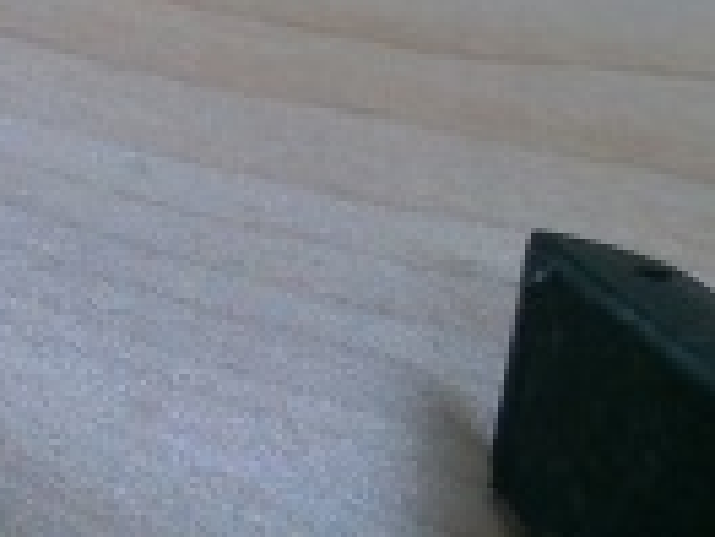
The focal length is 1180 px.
Comparing pixel (582, 398) with pixel (398, 46), the object at greater depth is pixel (398, 46).
Pixel (73, 187) has a depth from the camera of 115 mm.
The depth of pixel (696, 46) is 141 mm.
Measured point to point, pixel (430, 333) and pixel (696, 46) are 48 mm apart.
From where the picture was taken, pixel (13, 181) is about 114 mm away.
Between pixel (338, 252) and pixel (73, 187), the distance is 27 mm.
